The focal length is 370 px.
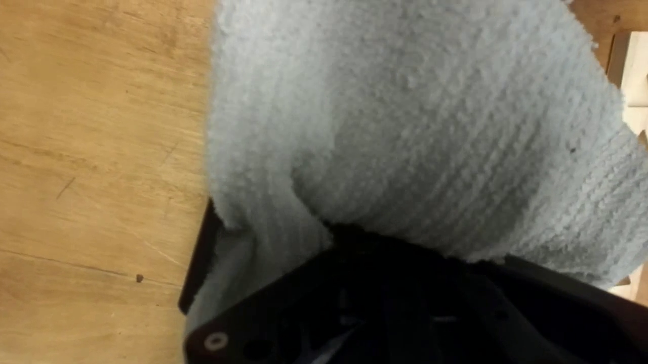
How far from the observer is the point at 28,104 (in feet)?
0.733

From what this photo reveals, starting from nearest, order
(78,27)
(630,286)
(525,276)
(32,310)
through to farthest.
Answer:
(525,276), (78,27), (32,310), (630,286)

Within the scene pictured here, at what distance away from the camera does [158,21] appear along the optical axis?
0.730 feet

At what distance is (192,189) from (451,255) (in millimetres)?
187

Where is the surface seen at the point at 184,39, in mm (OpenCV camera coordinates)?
(-86, -89, 227)

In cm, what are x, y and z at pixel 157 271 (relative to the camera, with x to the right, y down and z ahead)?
(-11.8, 6.2, 26.1)

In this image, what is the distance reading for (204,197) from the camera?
252 millimetres

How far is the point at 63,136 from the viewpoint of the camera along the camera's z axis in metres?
0.230

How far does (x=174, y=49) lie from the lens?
22.7cm

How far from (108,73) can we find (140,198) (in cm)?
8.0

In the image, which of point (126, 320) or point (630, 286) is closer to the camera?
point (126, 320)

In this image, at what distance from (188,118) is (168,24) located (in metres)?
0.056

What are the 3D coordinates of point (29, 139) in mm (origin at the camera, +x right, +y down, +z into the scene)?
(-182, -28, 228)

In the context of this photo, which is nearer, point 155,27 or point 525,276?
point 525,276

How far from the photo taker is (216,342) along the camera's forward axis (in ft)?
0.265

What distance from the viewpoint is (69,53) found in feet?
0.721

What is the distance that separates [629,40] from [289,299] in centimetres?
30.2

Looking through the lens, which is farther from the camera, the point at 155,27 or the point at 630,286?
the point at 630,286

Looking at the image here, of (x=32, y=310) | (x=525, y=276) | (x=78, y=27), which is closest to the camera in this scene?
(x=525, y=276)

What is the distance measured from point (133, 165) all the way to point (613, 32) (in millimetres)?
344

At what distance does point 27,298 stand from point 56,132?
117 millimetres

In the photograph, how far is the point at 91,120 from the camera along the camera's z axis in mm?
230

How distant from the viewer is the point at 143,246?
25.5cm
